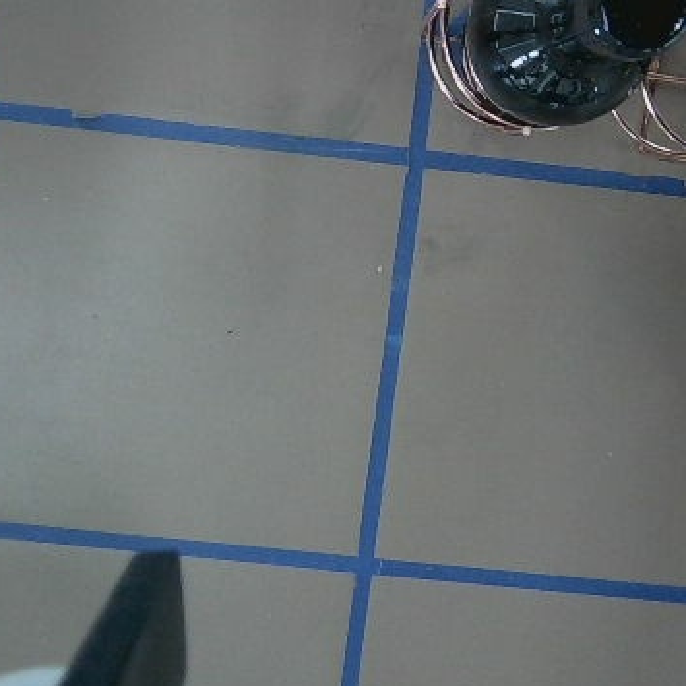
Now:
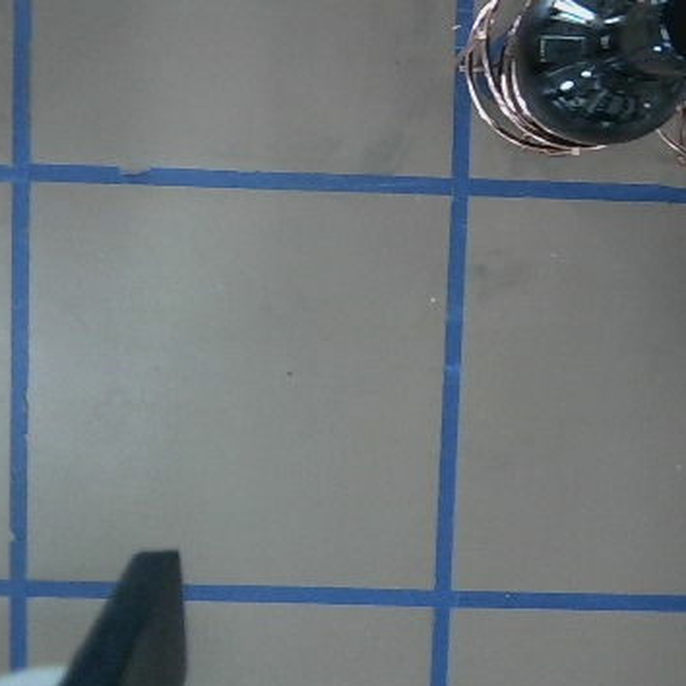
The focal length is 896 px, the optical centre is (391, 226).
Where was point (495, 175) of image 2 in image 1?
[452, 149]
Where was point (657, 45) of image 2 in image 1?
[597, 27]
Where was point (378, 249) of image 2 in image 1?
[329, 213]
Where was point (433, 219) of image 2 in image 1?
[386, 189]
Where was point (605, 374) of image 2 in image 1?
[546, 357]
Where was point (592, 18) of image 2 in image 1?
out of view
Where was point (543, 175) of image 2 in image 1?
[500, 152]
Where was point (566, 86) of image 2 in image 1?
[517, 63]
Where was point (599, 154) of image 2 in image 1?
[556, 135]
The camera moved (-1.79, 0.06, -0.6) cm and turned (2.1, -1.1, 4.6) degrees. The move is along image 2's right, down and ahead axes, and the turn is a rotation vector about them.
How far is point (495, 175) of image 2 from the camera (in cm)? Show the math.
Same point in image 1: (452, 149)
Lens distortion: small
Corrected for the turn = (452, 149) rotated by (-2.1, 1.1, -4.6) degrees = (464, 177)
Disparity in x = 464 - 495 = -31 px
Pixels from centre = 464 - 391 = 73 px
Depth = (focal length × move right - pixels from centre × move ahead) / disparity = (896 × (-1.79) - 73 × (-0.6)) / (-31) = (-1603.84 - (-43.8)) / (-31) = -1560.04 / (-31) = 50.3 cm
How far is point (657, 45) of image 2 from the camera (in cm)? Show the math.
Same point in image 1: (597, 27)
Lens distortion: small
Corrected for the turn = (597, 27) rotated by (-2.1, 1.1, -4.6) degrees = (598, 44)
Disparity in x = 598 - 657 = -59 px
Pixels from centre = 598 - 391 = 207 px
Depth = (focal length × move right - pixels from centre × move ahead) / disparity = (896 × (-1.79) - 207 × (-0.6)) / (-59) = (-1603.84 - (-124.2)) / (-59) = -1479.64 / (-59) = 25.1 cm
